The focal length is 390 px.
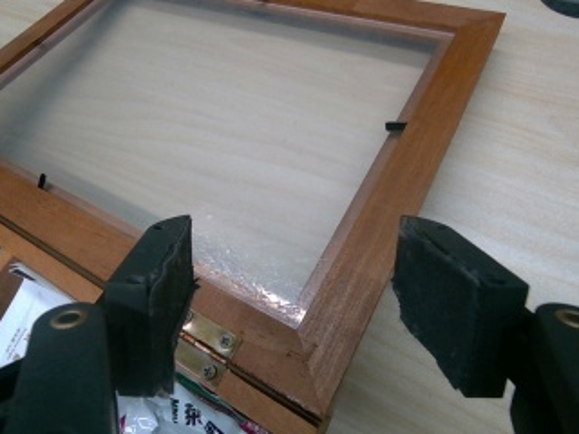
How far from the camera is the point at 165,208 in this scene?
0.651ft

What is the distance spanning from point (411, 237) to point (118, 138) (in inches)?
7.50

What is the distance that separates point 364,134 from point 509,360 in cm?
14.0

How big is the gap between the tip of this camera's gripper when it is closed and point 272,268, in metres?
0.07

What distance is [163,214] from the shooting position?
19.7 centimetres

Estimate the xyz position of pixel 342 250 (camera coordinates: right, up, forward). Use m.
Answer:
(0.017, -0.011, 0.131)

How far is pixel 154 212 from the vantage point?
0.651 ft

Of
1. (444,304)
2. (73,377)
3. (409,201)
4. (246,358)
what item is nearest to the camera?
(73,377)

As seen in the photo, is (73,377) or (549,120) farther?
(549,120)

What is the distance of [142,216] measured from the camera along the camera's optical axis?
199 mm

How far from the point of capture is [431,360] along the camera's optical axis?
15.3 cm

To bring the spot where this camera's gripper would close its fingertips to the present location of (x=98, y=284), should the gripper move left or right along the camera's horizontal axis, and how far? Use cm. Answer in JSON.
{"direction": "left", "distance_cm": 6.6}

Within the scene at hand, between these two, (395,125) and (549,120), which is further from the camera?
(549,120)

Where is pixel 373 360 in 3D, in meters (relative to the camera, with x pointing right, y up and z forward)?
(0.032, -0.056, 0.156)

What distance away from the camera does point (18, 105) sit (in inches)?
9.90

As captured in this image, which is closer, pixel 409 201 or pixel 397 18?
pixel 409 201

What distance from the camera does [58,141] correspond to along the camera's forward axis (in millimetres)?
231

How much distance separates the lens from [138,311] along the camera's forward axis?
0.213 ft

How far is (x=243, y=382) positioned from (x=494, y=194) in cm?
13.2

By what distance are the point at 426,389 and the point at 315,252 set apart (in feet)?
0.22

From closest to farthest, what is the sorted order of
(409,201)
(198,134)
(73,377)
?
(73,377), (409,201), (198,134)

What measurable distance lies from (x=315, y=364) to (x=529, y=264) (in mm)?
102

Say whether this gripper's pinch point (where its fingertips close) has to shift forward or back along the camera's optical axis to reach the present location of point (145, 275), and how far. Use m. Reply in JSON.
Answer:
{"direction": "back", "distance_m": 0.045}

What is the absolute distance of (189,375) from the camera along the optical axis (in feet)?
0.37

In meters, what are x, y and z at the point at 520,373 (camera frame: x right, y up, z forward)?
(0.039, -0.027, 0.070)

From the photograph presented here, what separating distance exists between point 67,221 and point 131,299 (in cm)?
10.3

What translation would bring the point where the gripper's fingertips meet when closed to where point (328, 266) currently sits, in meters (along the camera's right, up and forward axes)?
(0.012, -0.010, 0.017)
